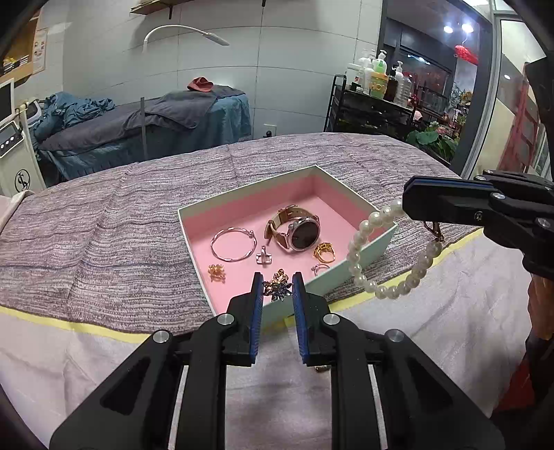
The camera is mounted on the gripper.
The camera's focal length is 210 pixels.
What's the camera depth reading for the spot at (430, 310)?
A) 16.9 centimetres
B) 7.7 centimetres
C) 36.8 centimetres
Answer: A)
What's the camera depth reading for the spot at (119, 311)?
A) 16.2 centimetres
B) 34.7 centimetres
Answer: A)
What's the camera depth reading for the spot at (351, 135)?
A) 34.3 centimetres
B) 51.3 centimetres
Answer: B)
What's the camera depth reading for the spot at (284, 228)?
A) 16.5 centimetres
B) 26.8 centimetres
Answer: B)
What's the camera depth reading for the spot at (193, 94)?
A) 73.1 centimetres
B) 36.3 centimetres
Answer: A)
